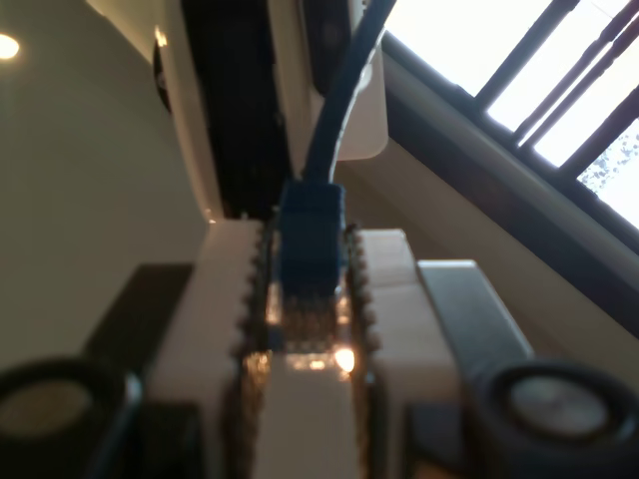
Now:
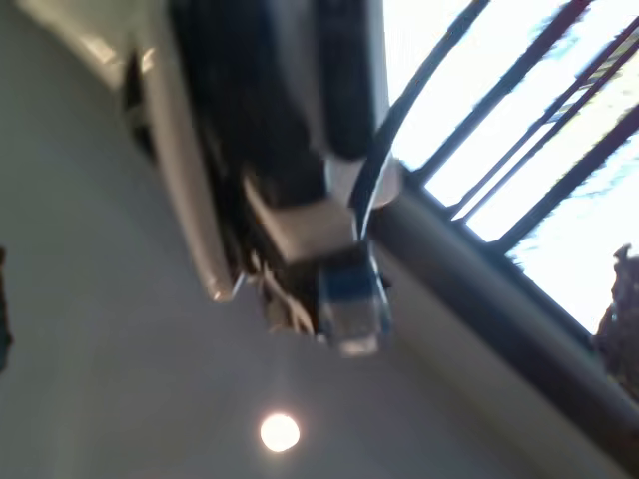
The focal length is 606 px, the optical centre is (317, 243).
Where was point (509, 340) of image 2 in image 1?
[580, 266]
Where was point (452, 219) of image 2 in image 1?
[519, 144]
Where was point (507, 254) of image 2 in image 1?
[579, 178]
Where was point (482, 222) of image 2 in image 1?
[549, 145]
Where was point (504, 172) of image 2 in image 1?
[573, 90]
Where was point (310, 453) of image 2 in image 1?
hidden
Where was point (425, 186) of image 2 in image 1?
[488, 111]
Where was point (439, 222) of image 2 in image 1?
[504, 148]
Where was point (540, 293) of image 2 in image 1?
[613, 217]
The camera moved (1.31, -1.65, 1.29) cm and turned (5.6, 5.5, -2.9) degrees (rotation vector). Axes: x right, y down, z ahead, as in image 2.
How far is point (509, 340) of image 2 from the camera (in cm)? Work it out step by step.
Same point in image 1: (580, 266)
Lens distortion: small
Corrected for the turn = (580, 266) rotated by (-5.6, -5.5, 2.9) degrees = (513, 335)
Parallax in y = 335 − 340 = -5 px, too small to triangulate
Estimated depth ≈ 262.6 cm
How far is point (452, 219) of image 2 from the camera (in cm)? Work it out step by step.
Same point in image 1: (519, 144)
Lens distortion: small
Corrected for the turn = (519, 144) rotated by (-5.6, -5.5, 2.9) degrees = (458, 214)
Parallax in x = 458 − 452 = 6 px, too small to triangulate
Estimated depth ≈ 269.4 cm
